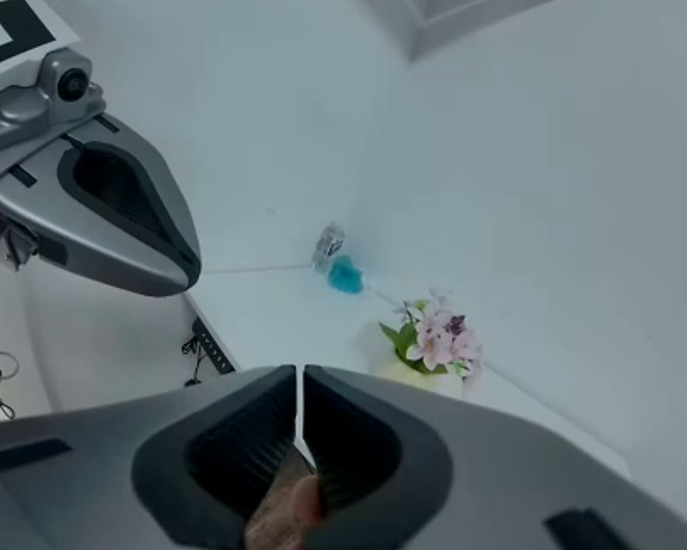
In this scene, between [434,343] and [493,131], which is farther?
[493,131]

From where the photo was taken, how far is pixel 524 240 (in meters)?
0.67

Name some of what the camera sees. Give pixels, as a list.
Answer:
- small clear bottle (330, 242)

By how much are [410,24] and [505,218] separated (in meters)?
0.75

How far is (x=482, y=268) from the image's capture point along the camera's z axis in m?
0.74

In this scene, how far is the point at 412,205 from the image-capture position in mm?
839

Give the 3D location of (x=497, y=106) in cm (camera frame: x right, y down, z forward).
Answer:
(48.3, -48.8, 63.6)

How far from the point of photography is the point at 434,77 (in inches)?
28.41

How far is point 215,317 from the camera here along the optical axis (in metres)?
0.47

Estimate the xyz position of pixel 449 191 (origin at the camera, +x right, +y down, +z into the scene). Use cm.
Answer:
(33.9, -25.4, 76.6)

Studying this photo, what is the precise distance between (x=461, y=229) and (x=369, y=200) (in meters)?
0.34

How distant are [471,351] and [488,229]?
1.467ft

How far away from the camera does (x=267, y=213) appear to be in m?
0.66

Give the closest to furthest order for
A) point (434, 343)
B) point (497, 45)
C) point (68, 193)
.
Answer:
1. point (68, 193)
2. point (434, 343)
3. point (497, 45)

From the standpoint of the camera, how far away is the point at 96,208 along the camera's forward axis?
8.2cm

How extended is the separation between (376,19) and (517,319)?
987 mm

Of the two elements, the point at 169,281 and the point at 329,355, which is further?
the point at 329,355

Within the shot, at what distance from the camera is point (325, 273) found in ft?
2.99
